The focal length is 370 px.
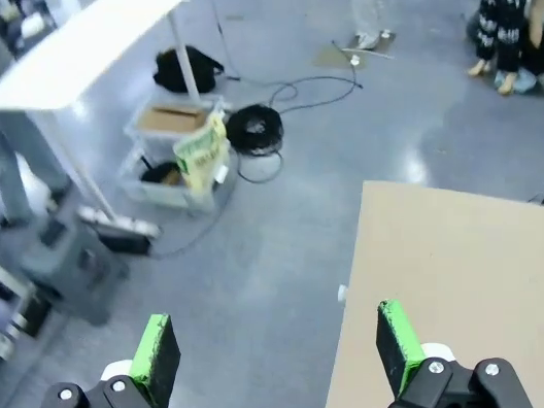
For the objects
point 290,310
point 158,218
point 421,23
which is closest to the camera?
point 290,310

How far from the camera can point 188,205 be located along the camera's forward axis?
189.8 centimetres

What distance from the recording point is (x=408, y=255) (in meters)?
0.587

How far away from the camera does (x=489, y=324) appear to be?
49.3 cm

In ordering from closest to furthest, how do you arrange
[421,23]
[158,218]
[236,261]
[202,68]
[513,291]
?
[513,291] → [236,261] → [158,218] → [202,68] → [421,23]

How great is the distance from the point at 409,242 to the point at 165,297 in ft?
4.231

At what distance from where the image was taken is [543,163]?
1.770m

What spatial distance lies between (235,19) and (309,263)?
8.558 feet

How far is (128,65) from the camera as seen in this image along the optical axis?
3.008 meters

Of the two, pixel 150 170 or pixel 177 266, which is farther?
pixel 150 170

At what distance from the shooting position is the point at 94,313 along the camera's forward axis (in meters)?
1.488

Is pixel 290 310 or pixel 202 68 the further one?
pixel 202 68

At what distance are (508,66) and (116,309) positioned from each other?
9.104 feet

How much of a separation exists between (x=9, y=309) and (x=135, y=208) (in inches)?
35.81

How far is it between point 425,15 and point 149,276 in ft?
10.243

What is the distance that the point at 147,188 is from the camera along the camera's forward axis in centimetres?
188.3

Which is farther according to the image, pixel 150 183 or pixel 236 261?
pixel 150 183

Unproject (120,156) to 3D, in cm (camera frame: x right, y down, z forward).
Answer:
(-97.7, -31.0, 225.7)

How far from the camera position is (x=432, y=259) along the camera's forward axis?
0.576 m

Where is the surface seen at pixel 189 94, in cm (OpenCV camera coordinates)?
(-55.0, -72.3, 235.8)

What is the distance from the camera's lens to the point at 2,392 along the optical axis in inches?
52.95

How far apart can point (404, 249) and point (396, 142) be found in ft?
5.037

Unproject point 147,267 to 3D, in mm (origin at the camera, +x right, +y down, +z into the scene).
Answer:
(-602, 303, 1725)
